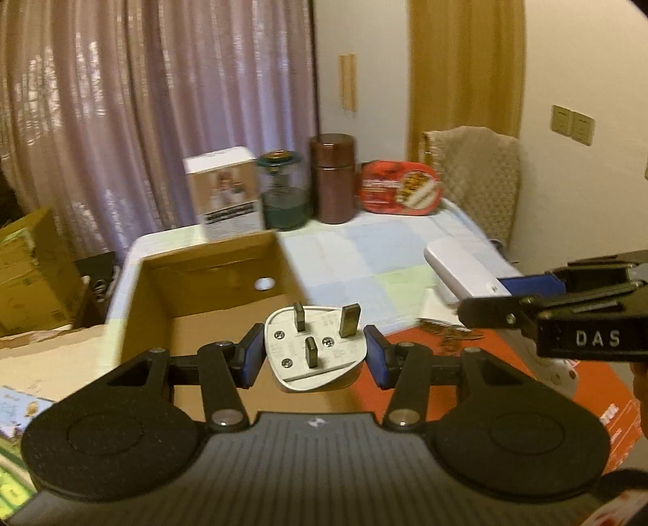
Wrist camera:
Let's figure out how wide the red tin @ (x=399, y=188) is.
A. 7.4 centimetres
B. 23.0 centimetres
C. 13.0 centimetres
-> C. 13.0 centimetres
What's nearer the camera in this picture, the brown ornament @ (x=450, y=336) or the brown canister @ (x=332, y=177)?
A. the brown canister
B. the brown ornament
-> B. the brown ornament
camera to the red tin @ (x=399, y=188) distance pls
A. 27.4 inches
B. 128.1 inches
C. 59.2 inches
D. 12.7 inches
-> A. 27.4 inches
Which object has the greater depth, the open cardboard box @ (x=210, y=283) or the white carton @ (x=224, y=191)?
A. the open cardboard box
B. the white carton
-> B. the white carton
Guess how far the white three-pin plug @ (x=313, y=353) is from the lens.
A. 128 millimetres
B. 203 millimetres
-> A. 128 millimetres
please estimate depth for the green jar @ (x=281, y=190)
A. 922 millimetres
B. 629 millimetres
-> B. 629 millimetres
